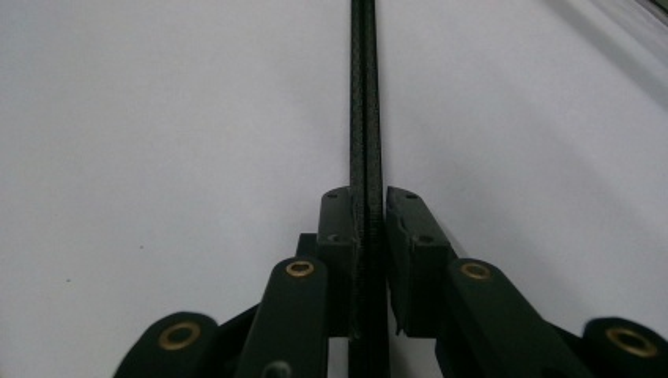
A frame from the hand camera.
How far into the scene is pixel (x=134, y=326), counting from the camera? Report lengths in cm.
10.4 centimetres
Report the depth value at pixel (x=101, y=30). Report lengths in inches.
5.5 inches
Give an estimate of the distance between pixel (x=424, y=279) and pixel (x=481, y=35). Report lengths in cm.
10.5 centimetres
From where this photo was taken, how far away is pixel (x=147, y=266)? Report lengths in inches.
4.3 inches
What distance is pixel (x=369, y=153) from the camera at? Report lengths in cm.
10.4 centimetres
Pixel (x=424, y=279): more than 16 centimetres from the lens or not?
no
